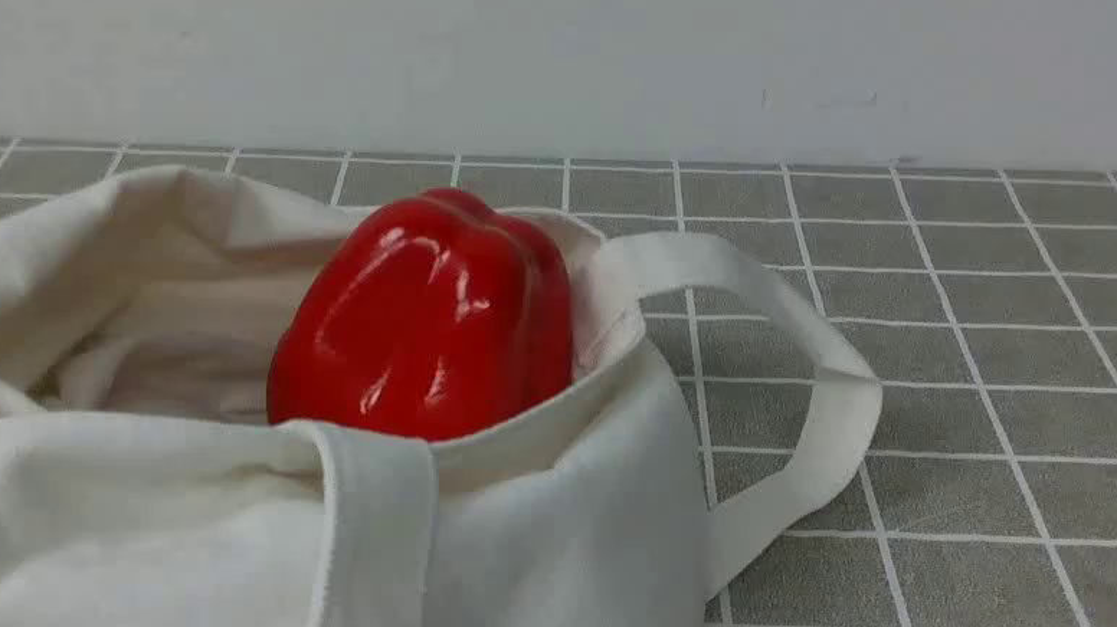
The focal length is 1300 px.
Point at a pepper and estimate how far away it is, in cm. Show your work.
Position in the image: (425, 321)
Opposite edges: (304, 297), (573, 330)
Apparent span = √((573 − 304)² + (330 − 297)²) = 271 px
True span ≈ 7.2 cm
Depth = focal length × true span ÷ apparent span = 1300 × 7.2 ÷ 271 = 34.5 cm
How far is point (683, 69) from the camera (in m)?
0.56
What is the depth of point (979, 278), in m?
0.52
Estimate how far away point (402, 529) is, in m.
0.25
